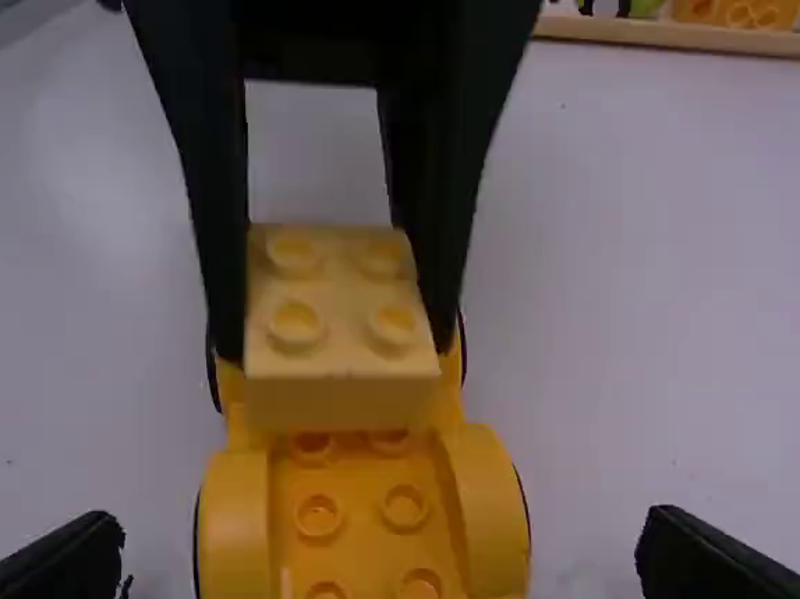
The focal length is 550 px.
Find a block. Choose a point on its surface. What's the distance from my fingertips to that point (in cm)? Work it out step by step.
Where the fingertips would meet: pixel (383, 541), depth ≈ 9.5 cm
Block: pixel (337, 336), depth ≈ 9.3 cm
Ahead = object depth - fingertip depth = 9.3 - 9.5 = -0.2 cm
Right of the fingertips ≈ -0.8 cm
Down from the fingertips ≈ -3.6 cm
Straight-line distance = √(ahead² + right² + down²) = √((-0.2)² + (-0.8)² + (-3.6)²) = 3.7 cm
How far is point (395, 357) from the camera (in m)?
0.09
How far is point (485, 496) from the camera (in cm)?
9.7
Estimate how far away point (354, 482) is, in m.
0.11
